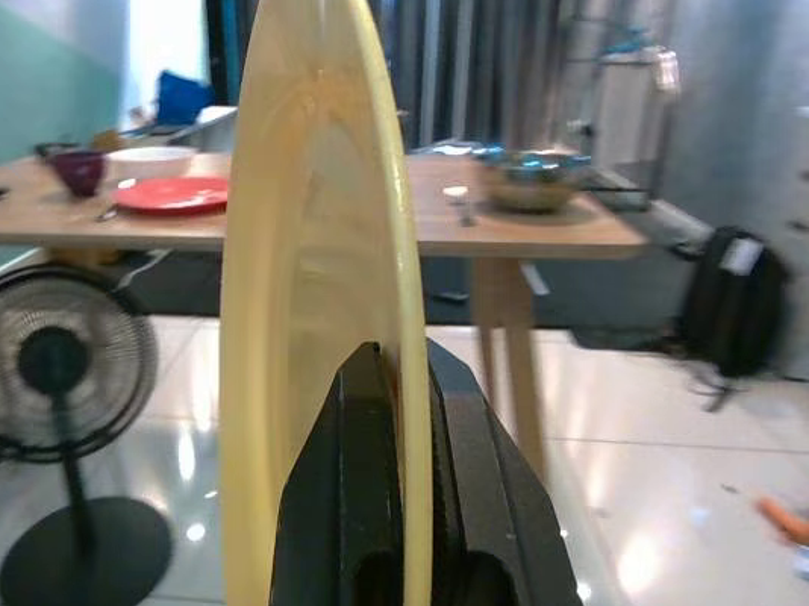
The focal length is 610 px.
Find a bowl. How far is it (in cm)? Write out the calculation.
Location: (538, 181)
Edge pixels: (484, 178), (578, 183)
Span in the image = √((578 - 484)² + (183 - 178)²) = 94 px
Actual span ≈ 13.4 cm
Distance = focal length · actual span / span in the image = 610 · 13.4 / 94 = 87.0 cm
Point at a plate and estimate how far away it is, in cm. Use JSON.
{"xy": [181, 196], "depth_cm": 93.1}
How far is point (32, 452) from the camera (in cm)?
95.4
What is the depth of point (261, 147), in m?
0.182
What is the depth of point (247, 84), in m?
0.174
